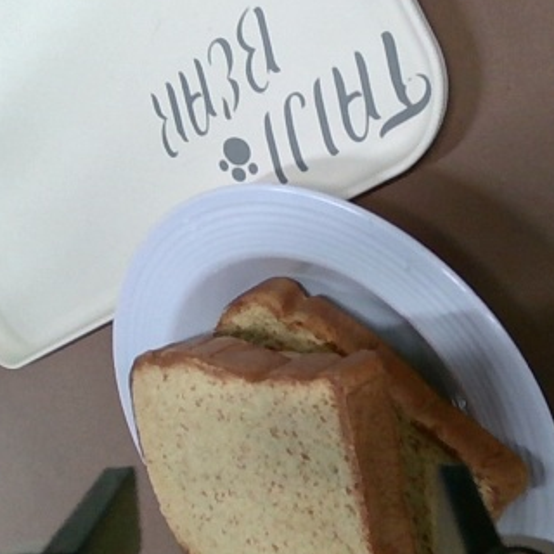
(1) Tell me how to nudge the arm so it's aiming right at the plate at (236, 236).
Solution: Left by 1.0 in and up by 2.0 in.
(2) Compute the distance along the gripper's forward axis from the finger tips to the plate at (236, 236).
Solution: 4.3 in.
